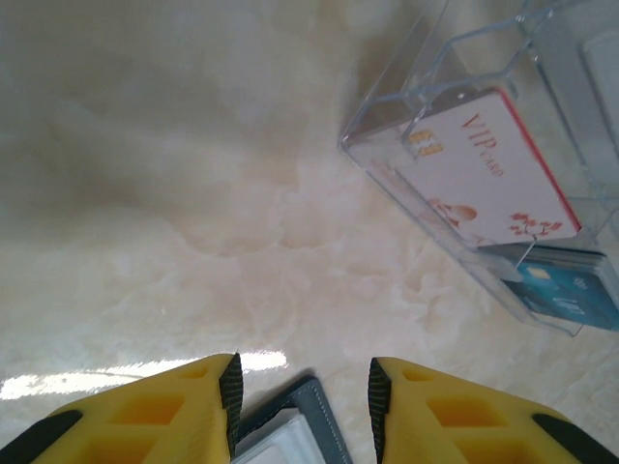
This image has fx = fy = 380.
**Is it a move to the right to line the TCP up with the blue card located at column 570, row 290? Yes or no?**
Yes.

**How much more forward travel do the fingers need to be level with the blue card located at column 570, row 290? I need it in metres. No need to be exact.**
0.09 metres.

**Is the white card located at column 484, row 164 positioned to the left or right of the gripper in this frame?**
Right.

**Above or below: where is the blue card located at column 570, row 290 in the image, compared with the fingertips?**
Above.

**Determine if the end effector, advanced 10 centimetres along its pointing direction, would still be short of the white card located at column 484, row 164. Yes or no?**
No.

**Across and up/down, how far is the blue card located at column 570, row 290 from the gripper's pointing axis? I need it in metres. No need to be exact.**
0.13 metres to the right, then 0.04 metres down.

